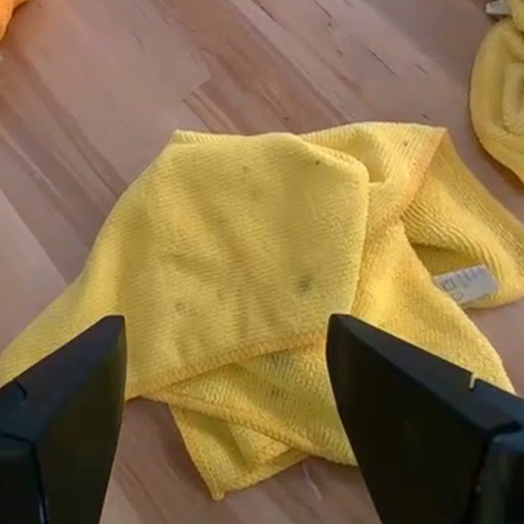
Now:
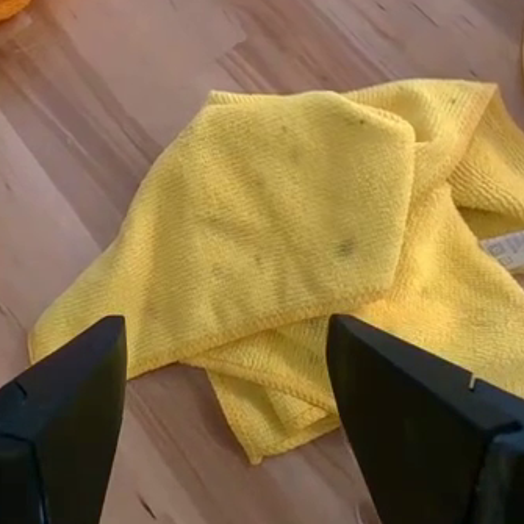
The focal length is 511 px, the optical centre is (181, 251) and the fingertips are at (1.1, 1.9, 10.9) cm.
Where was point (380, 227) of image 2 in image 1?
[337, 264]
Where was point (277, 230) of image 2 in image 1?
[238, 266]
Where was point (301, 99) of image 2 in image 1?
[261, 140]
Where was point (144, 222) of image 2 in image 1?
[108, 258]
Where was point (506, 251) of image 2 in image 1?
[457, 286]
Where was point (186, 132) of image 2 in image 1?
[150, 170]
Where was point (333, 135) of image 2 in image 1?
[292, 175]
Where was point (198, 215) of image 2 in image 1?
[161, 251]
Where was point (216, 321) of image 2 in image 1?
[179, 356]
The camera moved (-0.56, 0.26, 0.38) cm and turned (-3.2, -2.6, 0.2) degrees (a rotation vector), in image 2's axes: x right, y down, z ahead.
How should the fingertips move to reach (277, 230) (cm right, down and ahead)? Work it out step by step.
Same point in image 1: (238, 266)
Lens distortion: small
Without the rotation = (238, 266) rotated by (3.2, 2.6, -0.2) degrees = (262, 237)
Shift in x = 262 - 277 = -15 px
Pixels from centre = 262 - 181 = 81 px
Depth = (focal length * move right - pixels from centre * move ahead) / shift = (511 * (-0.56) - 81 * 0.38) / (-15) = (-286.16 - 30.78) / (-15) = -316.94 / (-15) = 21.1 cm
Right of the camera = (x - centre x) * depth / focal length = (277 - 181) * 21.1 / 511 = 4.0 cm
Down from the camera = (y - centre y) * depth / focal length = (230 - 251) * 21.1 / 511 = -0.9 cm
From the fingertips = (right, down, depth) - fingertips = (4.0, -0.9, 21.1) - (1.1, 1.9, 10.9) = (2.9, -2.8, 10.2) cm
Between the fingers? no
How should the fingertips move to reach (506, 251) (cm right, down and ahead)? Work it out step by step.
Same point in image 1: (457, 286)
Lens distortion: small
Without the rotation = (457, 286) rotated by (3.2, 2.6, -0.2) degrees = (487, 257)
Shift in x = 487 - 506 = -19 px
Pixels from centre = 487 - 181 = 306 px
Depth = (focal length * move right - pixels from centre * move ahead) / shift = (511 * (-0.56) - 306 * 0.38) / (-19) = (-286.16 - 116.28) / (-19) = -402.44 / (-19) = 21.2 cm
Right of the camera = (x - centre x) * depth / focal length = (506 - 181) * 21.2 / 511 = 13.5 cm
Down from the camera = (y - centre y) * depth / focal length = (251 - 251) * 21.2 / 511 = 0.0 cm
From the fingertips = (right, down, depth) - fingertips = (13.5, 0.0, 21.2) - (1.1, 1.9, 10.9) = (12.4, -1.9, 10.3) cm
Between the fingers? no
